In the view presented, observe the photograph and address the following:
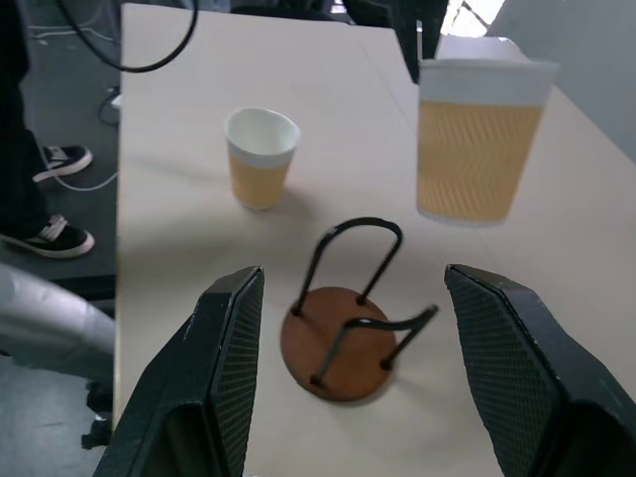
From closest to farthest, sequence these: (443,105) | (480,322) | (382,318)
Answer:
(480,322)
(443,105)
(382,318)

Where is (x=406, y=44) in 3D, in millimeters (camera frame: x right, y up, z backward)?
(48, 105, -216)

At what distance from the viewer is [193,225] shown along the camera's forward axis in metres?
0.410

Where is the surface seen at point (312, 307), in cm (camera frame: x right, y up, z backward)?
(-0.5, -6.4, -37.2)

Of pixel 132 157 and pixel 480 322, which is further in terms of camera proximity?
pixel 132 157

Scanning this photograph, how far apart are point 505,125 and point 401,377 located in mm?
232

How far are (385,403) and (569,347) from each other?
0.298m

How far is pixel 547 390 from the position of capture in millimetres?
61

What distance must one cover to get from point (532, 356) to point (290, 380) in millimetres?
291

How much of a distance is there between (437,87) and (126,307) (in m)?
0.299

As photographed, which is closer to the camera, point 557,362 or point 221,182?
point 557,362

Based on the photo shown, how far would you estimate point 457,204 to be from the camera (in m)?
0.246

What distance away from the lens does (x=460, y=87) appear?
0.692 feet

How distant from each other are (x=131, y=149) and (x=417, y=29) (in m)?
0.359

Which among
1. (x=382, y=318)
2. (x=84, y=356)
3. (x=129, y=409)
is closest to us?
(x=129, y=409)

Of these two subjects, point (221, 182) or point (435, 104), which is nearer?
point (435, 104)

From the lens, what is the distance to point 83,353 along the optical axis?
518 millimetres

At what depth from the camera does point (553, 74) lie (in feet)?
0.665

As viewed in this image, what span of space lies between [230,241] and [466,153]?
0.255 m

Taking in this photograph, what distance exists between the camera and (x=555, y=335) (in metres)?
0.068

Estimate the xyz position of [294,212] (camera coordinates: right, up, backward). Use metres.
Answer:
(-0.026, 0.030, -0.448)

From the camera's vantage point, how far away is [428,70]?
0.215 metres

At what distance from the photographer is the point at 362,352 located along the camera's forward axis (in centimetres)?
35.5
